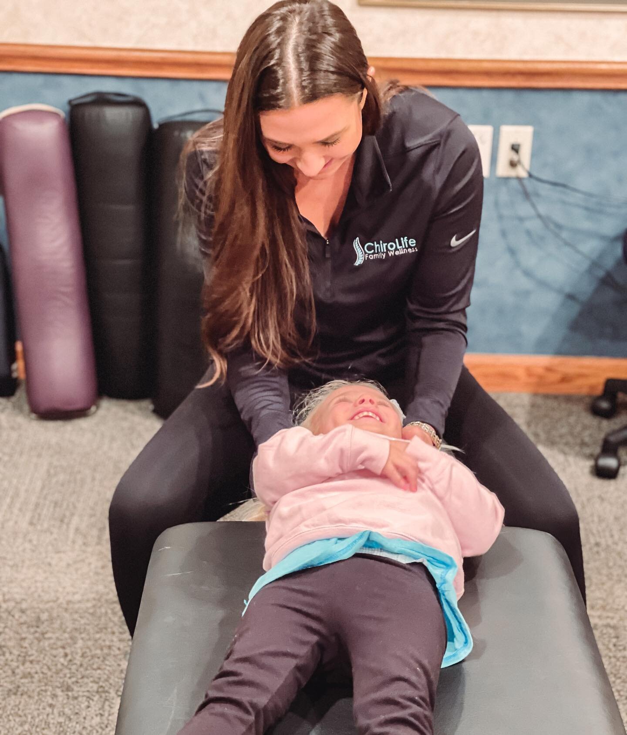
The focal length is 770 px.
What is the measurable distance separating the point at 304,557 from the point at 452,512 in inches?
8.6

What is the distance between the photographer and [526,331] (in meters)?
2.33

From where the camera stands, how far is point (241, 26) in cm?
200

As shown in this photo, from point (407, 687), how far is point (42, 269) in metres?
1.61

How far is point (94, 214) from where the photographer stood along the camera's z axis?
82.6 inches

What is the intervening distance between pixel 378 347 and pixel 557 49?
111cm

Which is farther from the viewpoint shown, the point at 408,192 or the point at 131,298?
the point at 131,298

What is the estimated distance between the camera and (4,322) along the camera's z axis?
2211mm

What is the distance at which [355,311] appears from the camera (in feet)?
4.38

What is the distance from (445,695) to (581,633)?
0.21 meters

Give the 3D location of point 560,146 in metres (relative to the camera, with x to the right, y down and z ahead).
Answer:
(0.66, -0.59, 2.08)

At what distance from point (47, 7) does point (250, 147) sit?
48.9 inches

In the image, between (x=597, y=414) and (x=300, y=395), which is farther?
(x=597, y=414)

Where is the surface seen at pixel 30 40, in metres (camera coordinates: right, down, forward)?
(-0.74, -0.85, 2.02)

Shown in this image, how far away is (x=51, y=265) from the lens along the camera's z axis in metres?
2.08

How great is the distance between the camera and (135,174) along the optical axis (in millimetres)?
2068

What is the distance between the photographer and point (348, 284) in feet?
4.25

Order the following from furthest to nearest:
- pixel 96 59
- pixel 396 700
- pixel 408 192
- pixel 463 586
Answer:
pixel 96 59 > pixel 408 192 > pixel 463 586 > pixel 396 700

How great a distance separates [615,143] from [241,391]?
137cm

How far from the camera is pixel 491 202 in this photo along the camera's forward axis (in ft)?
7.04

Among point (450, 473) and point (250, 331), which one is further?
point (250, 331)

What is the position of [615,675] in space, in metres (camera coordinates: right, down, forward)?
(0.55, 0.56, 1.42)

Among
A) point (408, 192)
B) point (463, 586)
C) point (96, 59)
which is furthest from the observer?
point (96, 59)
